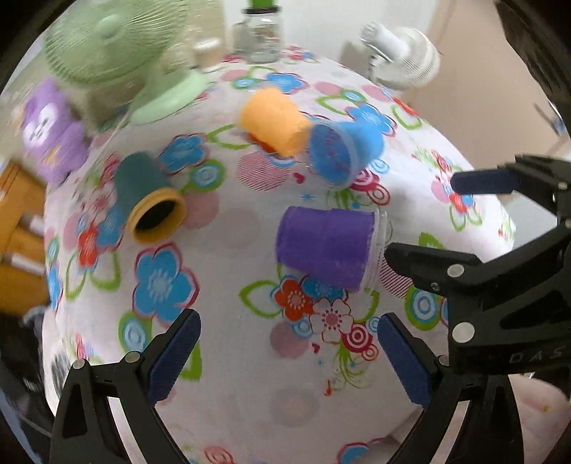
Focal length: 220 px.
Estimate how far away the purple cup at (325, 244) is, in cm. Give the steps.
Actual size ≈ 7.3 cm
Endpoints: (277, 235), (369, 253)
Size in pixels = √((369 − 277)² + (253 − 235)²) = 94 px
Depth = focal length × actual size ÷ size in pixels = 220 × 7.3 ÷ 94 = 17.1 cm
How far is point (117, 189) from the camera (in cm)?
18.7
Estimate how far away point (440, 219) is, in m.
0.234
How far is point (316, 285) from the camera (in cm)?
20.8
